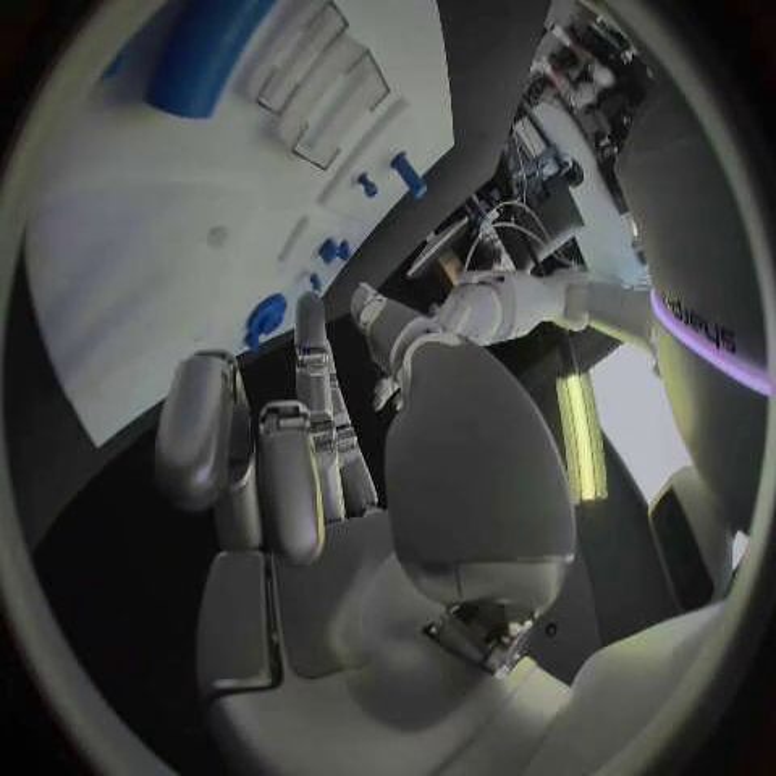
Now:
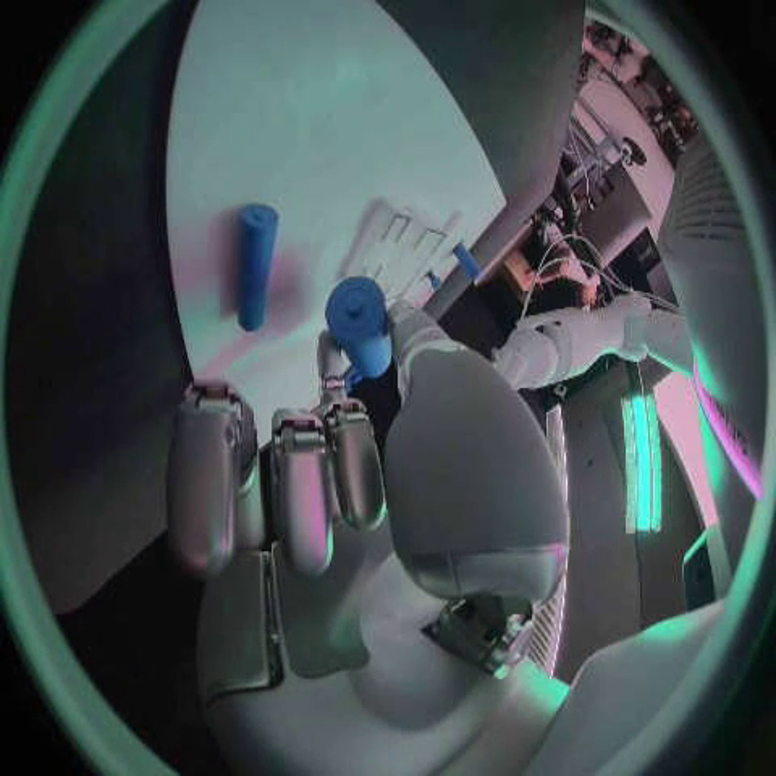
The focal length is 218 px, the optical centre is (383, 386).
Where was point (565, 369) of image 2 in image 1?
[507, 327]
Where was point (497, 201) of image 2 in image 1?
[446, 131]
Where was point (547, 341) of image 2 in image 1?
[491, 293]
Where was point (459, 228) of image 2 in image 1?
[405, 136]
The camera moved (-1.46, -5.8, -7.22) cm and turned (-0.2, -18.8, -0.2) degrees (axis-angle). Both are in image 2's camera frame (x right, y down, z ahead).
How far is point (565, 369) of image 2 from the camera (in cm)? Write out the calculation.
Match in image 1: (507, 327)
Lens distortion: too large to triangulate
Estimated depth ≈ 33.1 cm
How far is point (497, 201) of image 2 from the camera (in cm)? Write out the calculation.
Match in image 1: (446, 131)
Lens distortion: too large to triangulate
Estimated depth ≈ 23.1 cm
